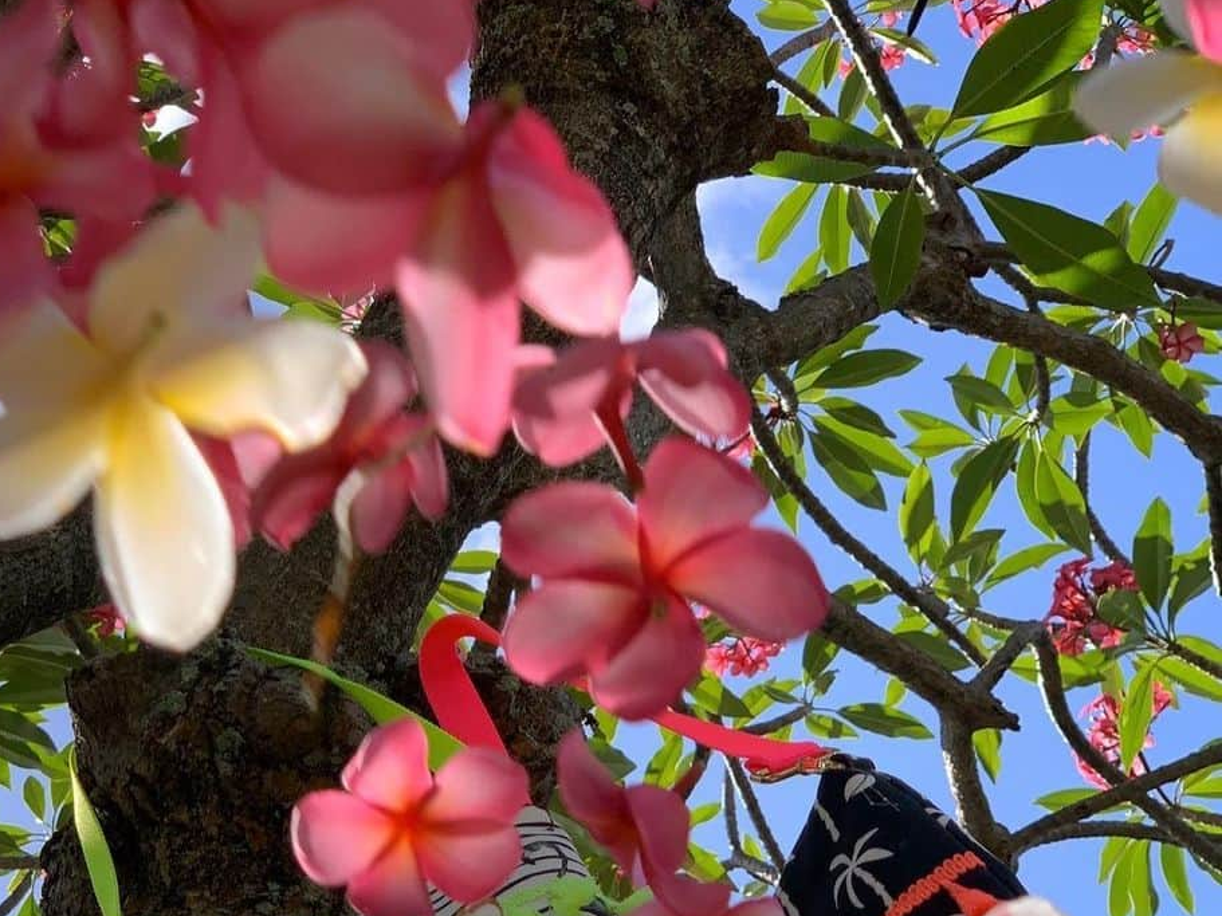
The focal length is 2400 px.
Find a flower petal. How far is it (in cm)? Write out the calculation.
Pixel: (162, 529)
Endpoints: (140, 400), (184, 649)
Apparent size = √((184 - 140)² + (649 - 400)²) = 253 px
Real size ≈ 4.5 cm
Depth = focal length · real size / apparent size = 2400 · 4.5 / 253 = 42.7 cm
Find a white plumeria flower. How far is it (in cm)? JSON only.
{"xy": [141, 417], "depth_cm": 42.7}
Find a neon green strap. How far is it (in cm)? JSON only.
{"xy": [110, 909], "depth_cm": 90.8}
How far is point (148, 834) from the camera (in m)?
1.172
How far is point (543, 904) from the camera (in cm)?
83.8
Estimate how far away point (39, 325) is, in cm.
42.2
